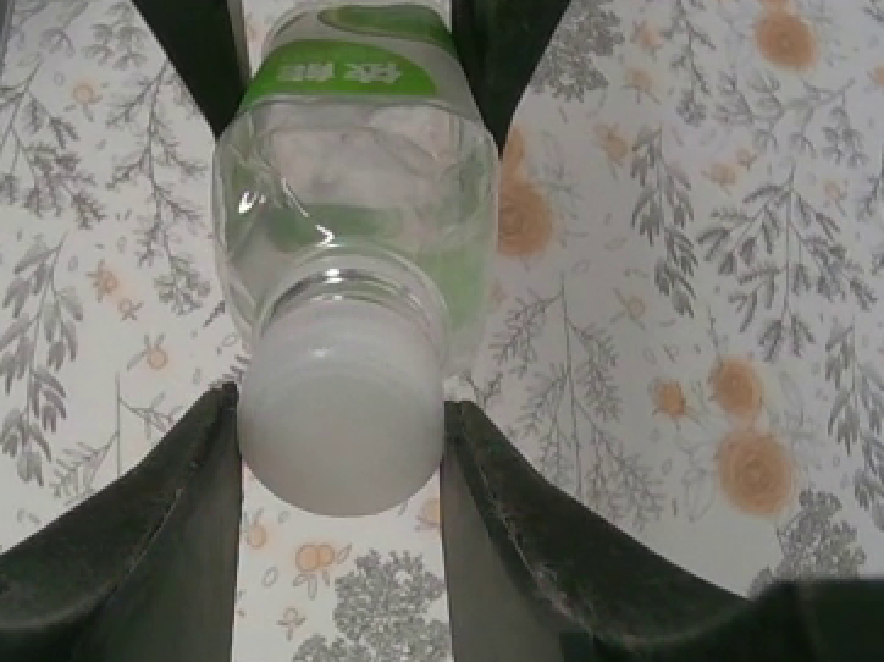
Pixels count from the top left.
1. bigger irl: the white cap seen at (343, 384) or the bottle?
bottle
2. As the camera sees it, how much left or right, up or down, and forward or back does the bottle seen at (355, 184) need to travel to get to the white cap seen at (343, 384)? Give it in millimetres. No need to be exact. Count right and down and forward as positive.
(-2, 33, -41)
